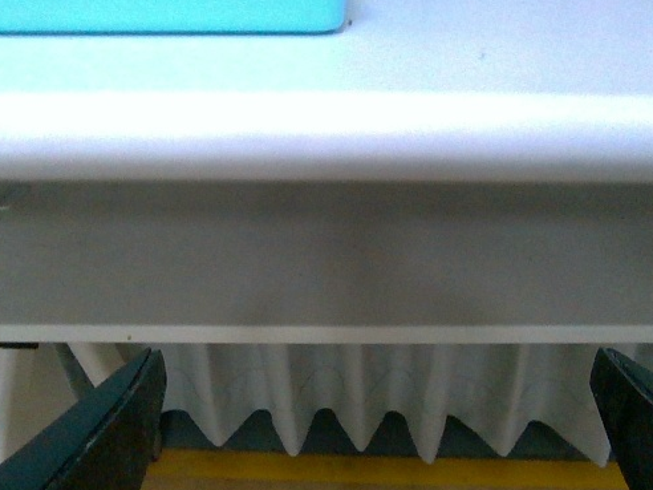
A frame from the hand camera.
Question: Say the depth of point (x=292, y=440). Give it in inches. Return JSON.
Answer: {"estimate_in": 33.3}

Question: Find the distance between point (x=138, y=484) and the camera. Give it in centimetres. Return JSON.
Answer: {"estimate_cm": 8.9}

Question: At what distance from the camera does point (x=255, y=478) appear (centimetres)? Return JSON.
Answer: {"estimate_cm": 85.3}

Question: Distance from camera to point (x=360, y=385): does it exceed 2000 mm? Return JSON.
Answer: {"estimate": false}

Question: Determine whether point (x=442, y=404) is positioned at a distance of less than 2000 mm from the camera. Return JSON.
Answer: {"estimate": true}

